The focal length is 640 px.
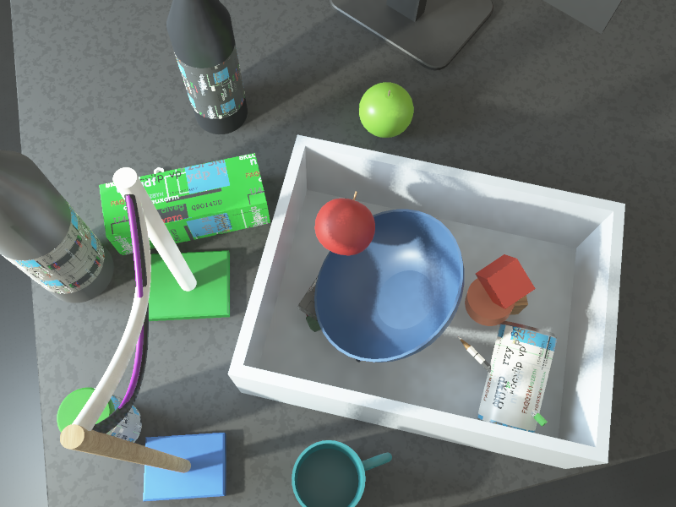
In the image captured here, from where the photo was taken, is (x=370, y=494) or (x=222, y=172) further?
(x=222, y=172)

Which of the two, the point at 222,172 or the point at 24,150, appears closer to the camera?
the point at 222,172

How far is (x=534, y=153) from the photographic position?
91.6 centimetres

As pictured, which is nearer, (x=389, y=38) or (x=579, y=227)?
(x=579, y=227)

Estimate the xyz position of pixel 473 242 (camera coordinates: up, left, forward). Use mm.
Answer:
(14, -183, 860)

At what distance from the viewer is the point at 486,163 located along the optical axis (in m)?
0.908

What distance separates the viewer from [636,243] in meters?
0.869

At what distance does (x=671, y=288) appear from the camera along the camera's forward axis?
847 millimetres

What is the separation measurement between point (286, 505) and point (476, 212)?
43.1 cm

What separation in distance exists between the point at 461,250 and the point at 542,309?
128 mm

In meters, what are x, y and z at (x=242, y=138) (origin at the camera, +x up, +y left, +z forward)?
(0.165, 0.137, 0.913)

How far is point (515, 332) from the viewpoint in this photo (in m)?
0.726

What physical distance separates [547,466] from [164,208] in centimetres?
56.1

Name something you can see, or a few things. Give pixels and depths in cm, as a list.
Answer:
- can [517, 376]: 71.6 cm
- block [505, 280]: 71.3 cm
- bowl [391, 289]: 77.6 cm
- box [193, 201]: 80.2 cm

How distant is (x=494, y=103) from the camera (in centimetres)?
94.6

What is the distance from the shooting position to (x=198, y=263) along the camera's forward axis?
0.826m

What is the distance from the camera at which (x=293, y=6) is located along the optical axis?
100.2 cm

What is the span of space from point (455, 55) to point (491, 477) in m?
0.606
